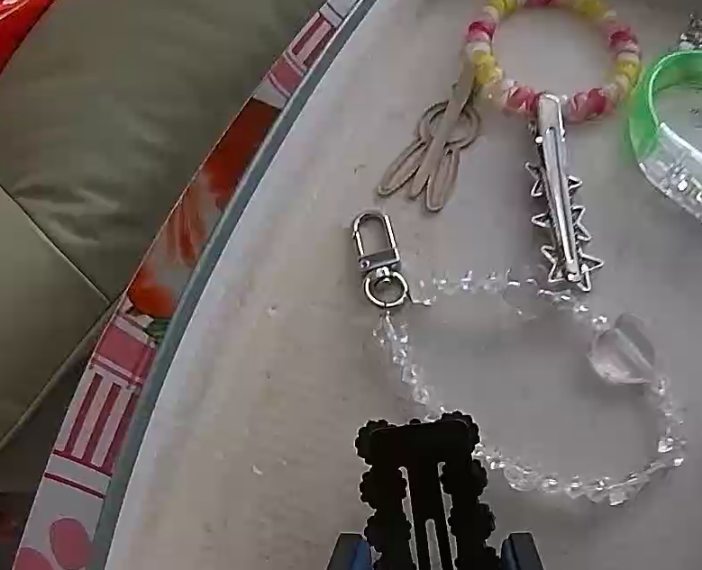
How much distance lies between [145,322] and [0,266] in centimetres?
26.4

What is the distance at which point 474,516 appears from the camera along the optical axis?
0.11 metres

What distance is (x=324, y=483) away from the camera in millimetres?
136

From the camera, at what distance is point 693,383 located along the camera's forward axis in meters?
0.13

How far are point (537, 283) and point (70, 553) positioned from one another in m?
0.15

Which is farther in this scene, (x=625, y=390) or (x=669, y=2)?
(x=669, y=2)

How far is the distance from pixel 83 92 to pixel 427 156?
0.33m

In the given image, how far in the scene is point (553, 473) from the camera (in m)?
0.13

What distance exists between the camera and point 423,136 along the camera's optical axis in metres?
0.17

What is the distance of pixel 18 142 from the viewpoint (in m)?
0.38

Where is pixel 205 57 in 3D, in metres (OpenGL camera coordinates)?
(-0.110, 0.171, -0.378)

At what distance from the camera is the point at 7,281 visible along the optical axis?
1.097 feet

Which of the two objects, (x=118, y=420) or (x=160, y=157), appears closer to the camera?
(x=118, y=420)

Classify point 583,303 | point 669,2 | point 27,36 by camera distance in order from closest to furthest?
point 583,303 < point 669,2 < point 27,36

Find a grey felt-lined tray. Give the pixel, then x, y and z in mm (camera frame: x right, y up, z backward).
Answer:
(269, 424), at (-22, -36, -145)

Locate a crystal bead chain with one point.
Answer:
[522, 406]

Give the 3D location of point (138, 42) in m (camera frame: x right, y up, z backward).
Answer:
(-0.166, 0.193, -0.381)

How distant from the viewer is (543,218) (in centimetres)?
15.2

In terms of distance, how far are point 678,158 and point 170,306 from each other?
15.5 centimetres
